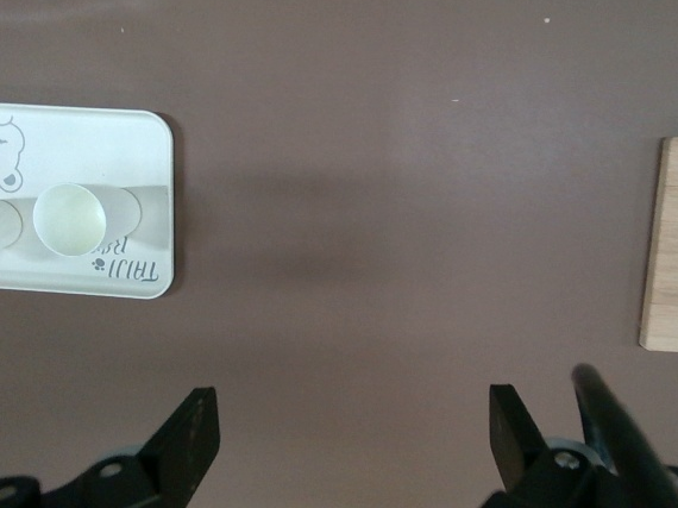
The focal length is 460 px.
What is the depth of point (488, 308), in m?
0.536
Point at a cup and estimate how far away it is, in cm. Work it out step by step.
Pixel: (77, 219)
Opposite edges: (87, 184), (87, 252)
Size in pixels = 252 - 184 = 68 px
Real size ≈ 7.2 cm
Depth = focal length · real size / size in pixels = 460 · 7.2 / 68 = 48.7 cm
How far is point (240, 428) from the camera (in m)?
0.575
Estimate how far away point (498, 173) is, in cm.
51.6
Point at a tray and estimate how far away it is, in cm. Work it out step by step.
Pixel: (120, 148)
Opposite edges: (86, 108), (86, 294)
Size in pixels = 294 - 108 = 186 px
Real size ≈ 22.3 cm
Depth = focal length · real size / size in pixels = 460 · 22.3 / 186 = 55.2 cm
